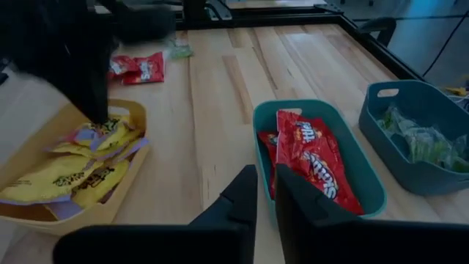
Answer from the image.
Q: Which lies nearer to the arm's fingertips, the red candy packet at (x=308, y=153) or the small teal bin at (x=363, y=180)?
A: The red candy packet
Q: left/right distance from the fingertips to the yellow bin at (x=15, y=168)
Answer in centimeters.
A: Left: 22.5 centimeters
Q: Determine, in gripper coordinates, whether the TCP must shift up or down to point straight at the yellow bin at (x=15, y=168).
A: Down
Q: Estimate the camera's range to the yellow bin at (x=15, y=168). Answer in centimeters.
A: 22.8 centimeters
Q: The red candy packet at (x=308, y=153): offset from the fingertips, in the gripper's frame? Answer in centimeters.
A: Right: 6.3 centimeters, down: 5.0 centimeters, forward: 12.6 centimeters
